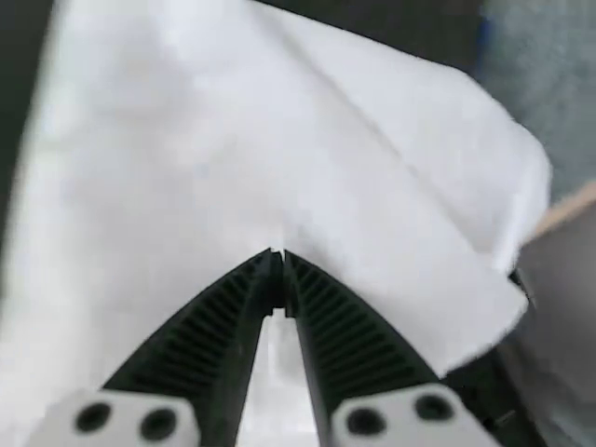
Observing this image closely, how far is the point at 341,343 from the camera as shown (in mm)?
95

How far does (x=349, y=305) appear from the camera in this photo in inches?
4.16

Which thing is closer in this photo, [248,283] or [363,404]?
[363,404]

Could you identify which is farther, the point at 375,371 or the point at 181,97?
the point at 181,97

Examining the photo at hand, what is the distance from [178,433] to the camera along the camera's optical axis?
0.233ft

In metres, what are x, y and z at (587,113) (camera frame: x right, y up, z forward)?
(0.146, 0.052, 0.210)

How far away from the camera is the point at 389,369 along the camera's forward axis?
0.086 m

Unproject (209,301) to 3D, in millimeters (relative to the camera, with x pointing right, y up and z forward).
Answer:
(-21, -21, 108)

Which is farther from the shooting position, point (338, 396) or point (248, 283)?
point (248, 283)

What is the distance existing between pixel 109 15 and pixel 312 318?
0.411ft

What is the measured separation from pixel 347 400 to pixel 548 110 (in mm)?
189

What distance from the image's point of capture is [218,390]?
0.277ft

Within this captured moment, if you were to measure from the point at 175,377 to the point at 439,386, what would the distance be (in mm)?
52

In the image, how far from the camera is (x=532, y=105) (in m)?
0.203

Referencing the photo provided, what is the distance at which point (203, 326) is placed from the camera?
0.100m

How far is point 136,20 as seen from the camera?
150 millimetres

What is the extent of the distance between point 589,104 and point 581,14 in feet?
0.141
